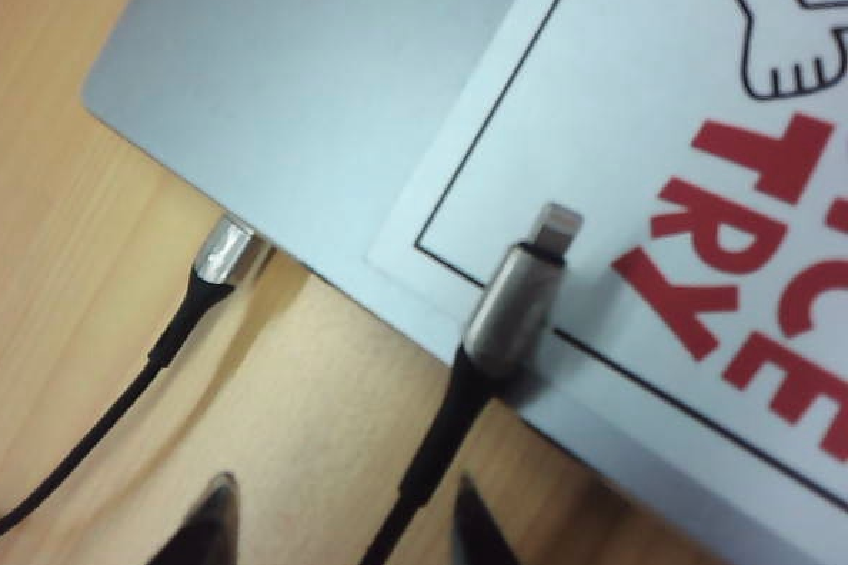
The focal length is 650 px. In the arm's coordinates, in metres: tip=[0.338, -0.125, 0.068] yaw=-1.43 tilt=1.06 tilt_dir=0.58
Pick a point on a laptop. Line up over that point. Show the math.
Laptop: at (380, 79)
Where the gripper would land: (393, 508)
Gap right in the image: about -0.002 m
Gap up in the image: about 0.082 m
Image right, in the arm's axes = (cos(yaw), sin(yaw)) = (cos(-1.43), sin(-1.43)) = (0.140, -0.990)
Image up, in the arm's axes = (-sin(yaw), cos(yaw)) = (0.990, 0.140)
Move = gap right * image right + gap up * image up = -0.002 * (0.140, -0.990) + 0.082 * (0.990, 0.140) = (0.081, 0.013) m
Goal = tip + move = (0.338, -0.125) + (0.081, 0.013) = (0.419, -0.112) m
Distance to move = sqrt(0.081^2 + 0.013^2) = 0.082 m
Already lined up (within 0.02 m)? 0.082 >= 0.02, so no
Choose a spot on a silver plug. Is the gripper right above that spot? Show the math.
Silver plug: at (510, 318)
Where the gripper would land: (393, 508)
Gap right in the image: about 0.028 m
Gap up in the image: about 0.025 m
Image right, in the arm's axes = (cos(yaw), sin(yaw)) = (cos(-1.43), sin(-1.43)) = (0.140, -0.990)
Image up, in the arm's axes = (-sin(yaw), cos(yaw)) = (0.990, 0.140)
Move = gap right * image right + gap up * image up = 0.028 * (0.140, -0.990) + 0.025 * (0.990, 0.140) = (0.029, -0.024) m
Goal = tip + move = (0.338, -0.125) + (0.029, -0.024) = (0.367, -0.149) m
Distance to move = sqrt(0.029^2 + (-0.024)^2) = 0.038 m
Lined up (within 0.02 m)? 0.038 >= 0.02, so no
